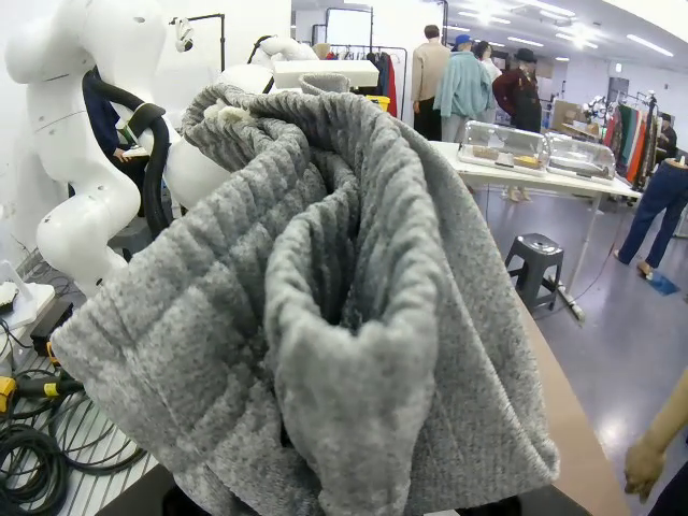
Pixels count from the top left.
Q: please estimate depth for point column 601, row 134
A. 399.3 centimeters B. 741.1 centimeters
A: A
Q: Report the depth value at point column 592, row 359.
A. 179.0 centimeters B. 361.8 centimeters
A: A
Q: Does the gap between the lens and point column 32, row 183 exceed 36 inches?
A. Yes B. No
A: A
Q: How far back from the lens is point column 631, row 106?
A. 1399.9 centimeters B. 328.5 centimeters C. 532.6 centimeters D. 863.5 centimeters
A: B
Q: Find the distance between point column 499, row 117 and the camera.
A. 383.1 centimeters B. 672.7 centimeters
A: A
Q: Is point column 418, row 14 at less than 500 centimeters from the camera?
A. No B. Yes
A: B
